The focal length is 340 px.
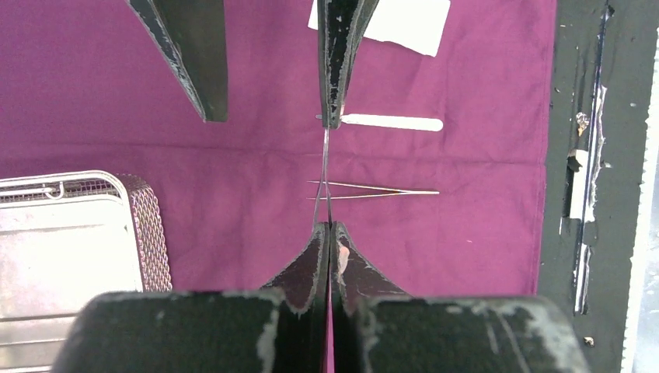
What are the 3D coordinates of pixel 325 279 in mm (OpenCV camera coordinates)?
(-3, 24, 88)

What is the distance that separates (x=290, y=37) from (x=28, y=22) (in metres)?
0.26

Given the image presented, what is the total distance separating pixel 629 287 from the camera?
0.34 metres

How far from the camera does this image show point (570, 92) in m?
0.33

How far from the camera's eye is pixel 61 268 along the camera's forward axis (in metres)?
0.34

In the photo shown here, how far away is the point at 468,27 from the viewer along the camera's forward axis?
0.32 meters

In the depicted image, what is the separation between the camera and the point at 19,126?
13.23 inches

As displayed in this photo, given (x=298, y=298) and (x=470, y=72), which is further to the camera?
(x=470, y=72)

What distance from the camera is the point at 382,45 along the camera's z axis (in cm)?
32.7

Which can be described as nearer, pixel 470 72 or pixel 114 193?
pixel 114 193

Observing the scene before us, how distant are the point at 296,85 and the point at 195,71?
9.24 inches

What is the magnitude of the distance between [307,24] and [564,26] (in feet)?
0.82

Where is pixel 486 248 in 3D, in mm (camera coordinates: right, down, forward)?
(155, 62, 341)

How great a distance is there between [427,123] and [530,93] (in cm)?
10.5

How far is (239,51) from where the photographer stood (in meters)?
0.33

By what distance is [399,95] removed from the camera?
1.083ft

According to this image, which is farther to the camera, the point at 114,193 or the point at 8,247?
the point at 8,247
